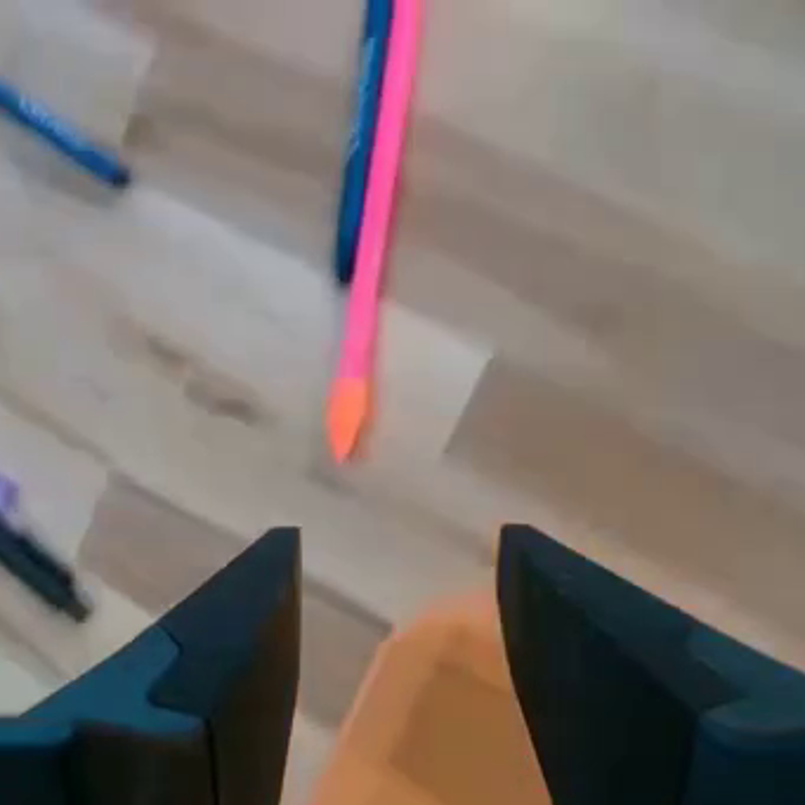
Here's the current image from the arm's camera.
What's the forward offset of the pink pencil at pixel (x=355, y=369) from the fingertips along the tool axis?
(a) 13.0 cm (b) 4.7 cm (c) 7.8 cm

a

